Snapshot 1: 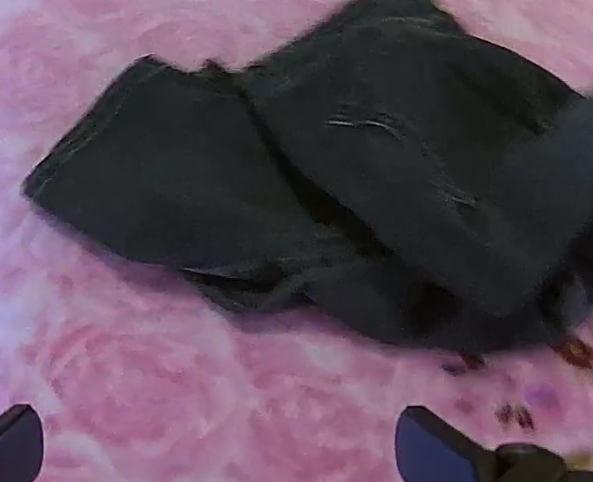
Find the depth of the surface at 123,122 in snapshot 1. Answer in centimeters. 45.7 cm
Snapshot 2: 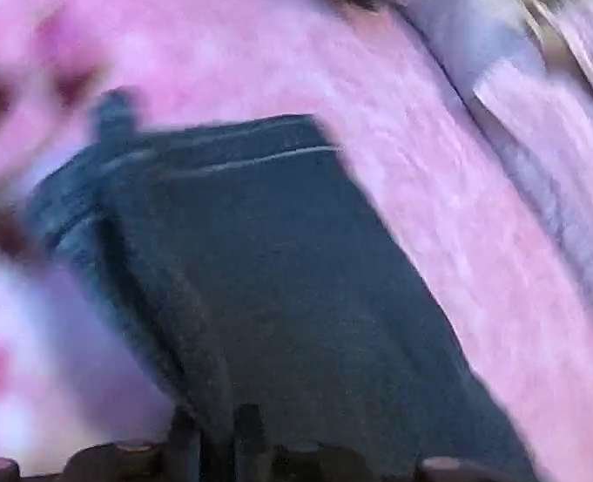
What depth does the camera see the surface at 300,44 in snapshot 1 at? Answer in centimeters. 53.8 cm
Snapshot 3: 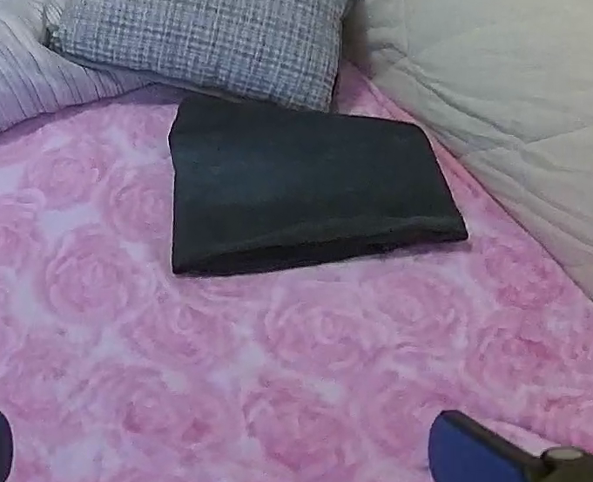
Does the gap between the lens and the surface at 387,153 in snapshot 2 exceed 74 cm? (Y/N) N
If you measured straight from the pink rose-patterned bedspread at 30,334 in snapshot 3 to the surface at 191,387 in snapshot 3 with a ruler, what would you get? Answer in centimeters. 18.4 cm
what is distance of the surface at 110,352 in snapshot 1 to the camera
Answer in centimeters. 42.0 cm
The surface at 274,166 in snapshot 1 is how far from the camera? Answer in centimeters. 46.5 cm
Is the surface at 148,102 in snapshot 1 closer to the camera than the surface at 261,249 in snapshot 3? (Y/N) Y
